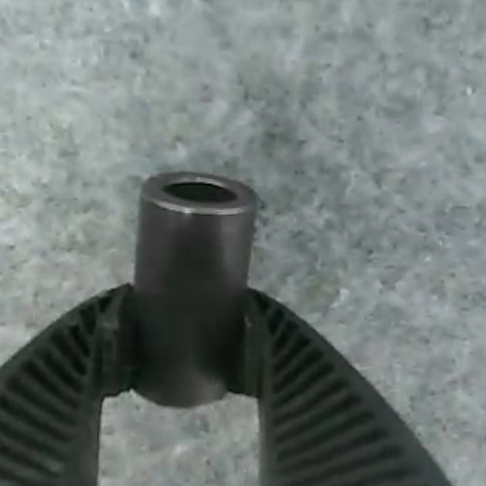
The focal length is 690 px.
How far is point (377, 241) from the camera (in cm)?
14.2
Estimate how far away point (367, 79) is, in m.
0.137
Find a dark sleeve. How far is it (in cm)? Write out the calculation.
Location: (193, 275)
Edge pixels: (181, 406), (200, 173)
Size in pixels = √((200 - 181)² + (406 - 173)²) = 234 px
True size ≈ 4.0 cm
Distance = focal length × true size / size in pixels = 690 × 4.0 / 234 = 11.8 cm
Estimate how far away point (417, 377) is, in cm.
14.6
